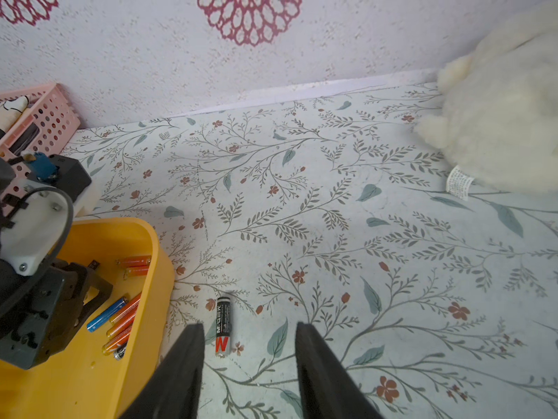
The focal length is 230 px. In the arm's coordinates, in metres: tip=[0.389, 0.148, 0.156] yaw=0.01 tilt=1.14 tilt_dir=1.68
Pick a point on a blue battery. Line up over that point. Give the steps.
Blue battery: at (120, 303)
Going straight down, the gripper lands at: (284, 373)
Gap right in the image ≈ -0.172 m
Gap up in the image ≈ 0.060 m
Image right, in the arm's axes = (cos(yaw), sin(yaw)) = (cos(0.01), sin(0.01)) = (1.000, 0.010)
Image up, in the arm's axes = (-sin(yaw), cos(yaw)) = (-0.010, 1.000)
Move = gap right * image right + gap up * image up = -0.172 * (1.000, 0.010) + 0.060 * (-0.010, 1.000) = (-0.173, 0.058) m
Target = tip + move = (0.389, 0.148) + (-0.173, 0.058) = (0.216, 0.206) m
Distance to move = sqrt((-0.173)^2 + 0.058^2) = 0.182 m
Lined up already (within 0.02 m)? 0.182 >= 0.02, so no
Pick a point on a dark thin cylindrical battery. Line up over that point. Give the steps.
Dark thin cylindrical battery: at (222, 348)
Going straight down, the gripper lands at: (284, 373)
Gap right in the image ≈ -0.054 m
Gap up in the image ≈ 0.018 m
Image right, in the arm's axes = (cos(yaw), sin(yaw)) = (cos(0.01), sin(0.01)) = (1.000, 0.010)
Image up, in the arm's axes = (-sin(yaw), cos(yaw)) = (-0.010, 1.000)
Move = gap right * image right + gap up * image up = -0.054 * (1.000, 0.010) + 0.018 * (-0.010, 1.000) = (-0.054, 0.017) m
Target = tip + move = (0.389, 0.148) + (-0.054, 0.017) = (0.335, 0.165) m
Distance to move = sqrt((-0.054)^2 + 0.017^2) = 0.057 m
Lined up already (within 0.02 m)? 0.057 >= 0.02, so no
